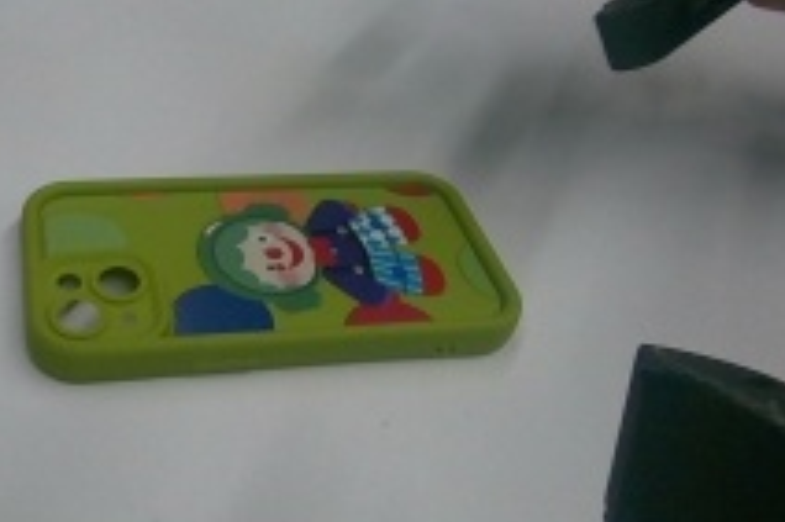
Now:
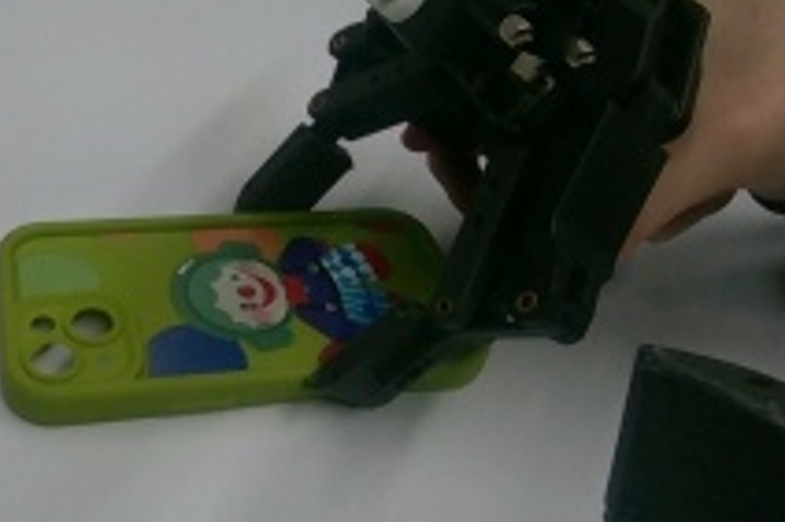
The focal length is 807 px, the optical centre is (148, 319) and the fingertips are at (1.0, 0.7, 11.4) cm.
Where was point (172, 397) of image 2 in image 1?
[198, 356]
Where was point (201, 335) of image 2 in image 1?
[228, 295]
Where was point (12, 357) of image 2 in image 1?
[38, 313]
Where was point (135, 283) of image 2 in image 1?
[161, 242]
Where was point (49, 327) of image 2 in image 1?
[76, 285]
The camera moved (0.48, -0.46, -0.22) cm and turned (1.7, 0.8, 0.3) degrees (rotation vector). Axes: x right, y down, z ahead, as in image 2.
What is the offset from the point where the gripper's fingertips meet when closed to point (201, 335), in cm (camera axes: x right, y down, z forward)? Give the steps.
Match in image 1: (228, 295)
Lens distortion: small
Corrected for the turn = (228, 295) rotated by (-1.7, -0.8, -0.3) degrees = (217, 319)
Shift in x = 217 - 201 = 16 px
Pixels from centre = 217 - 148 = 69 px
Depth = (focal length * move right - pixels from centre * move ahead) / shift = (807 * 0.48 - 69 * (-0.22)) / 16 = (387.36 - (-15.18)) / 16 = 402.54 / 16 = 25.2 cm
Right of the camera = (x - centre x) * depth / focal length = (201 - 148) * 25.2 / 807 = 1.7 cm
Down from the camera = (y - centre y) * depth / focal length = (335 - 319) * 25.2 / 807 = 0.5 cm
From the fingertips = (right, down, depth) - fingertips = (1.7, 0.5, 25.2) - (1.0, 0.7, 11.4) = (0.7, -0.2, 13.8) cm
Between the fingers? no
